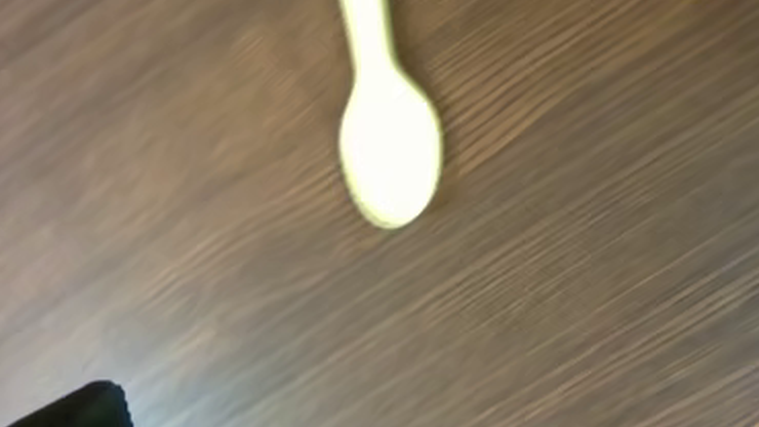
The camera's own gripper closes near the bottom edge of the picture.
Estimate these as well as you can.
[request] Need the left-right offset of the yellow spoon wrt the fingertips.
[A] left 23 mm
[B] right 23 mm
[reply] A
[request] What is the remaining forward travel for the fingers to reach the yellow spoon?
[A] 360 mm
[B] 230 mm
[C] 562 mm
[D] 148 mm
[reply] D
